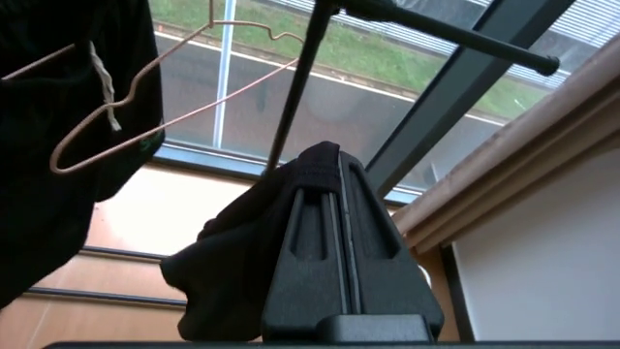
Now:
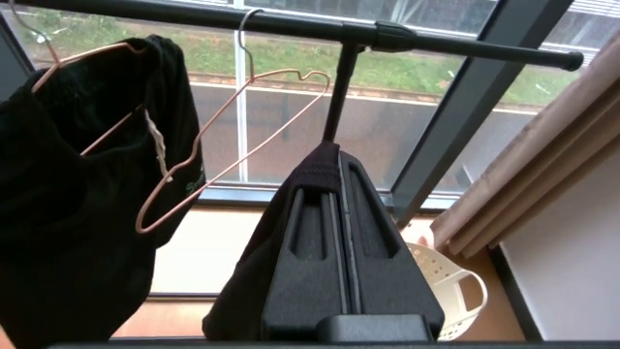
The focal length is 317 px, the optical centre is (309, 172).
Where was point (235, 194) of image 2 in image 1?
[200, 158]
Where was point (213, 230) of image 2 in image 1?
[170, 192]
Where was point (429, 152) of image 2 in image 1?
[400, 145]
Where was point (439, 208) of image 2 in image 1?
[401, 202]
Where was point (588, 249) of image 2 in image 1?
[530, 259]
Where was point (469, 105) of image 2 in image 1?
[446, 103]
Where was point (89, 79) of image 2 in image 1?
out of view
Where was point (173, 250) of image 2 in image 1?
[125, 207]
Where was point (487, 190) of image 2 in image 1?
[449, 190]
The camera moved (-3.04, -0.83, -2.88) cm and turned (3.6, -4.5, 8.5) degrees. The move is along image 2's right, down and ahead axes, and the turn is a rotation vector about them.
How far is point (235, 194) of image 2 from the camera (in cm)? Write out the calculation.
In image 1: (200, 158)
Lens distortion: small
Corrected for the turn = (200, 158) rotated by (-3.6, 4.5, -8.5) degrees = (228, 192)
Parallax in x = 228 − 235 = -7 px, too small to triangulate
Estimated depth ≈ 139.9 cm
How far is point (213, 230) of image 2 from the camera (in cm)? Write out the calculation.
In image 1: (170, 192)
Lens distortion: small
Corrected for the turn = (170, 192) rotated by (-3.6, 4.5, -8.5) degrees = (204, 229)
Parallax in x = 204 − 213 = -9 px, too small to triangulate
Estimated depth ≈ 133.5 cm
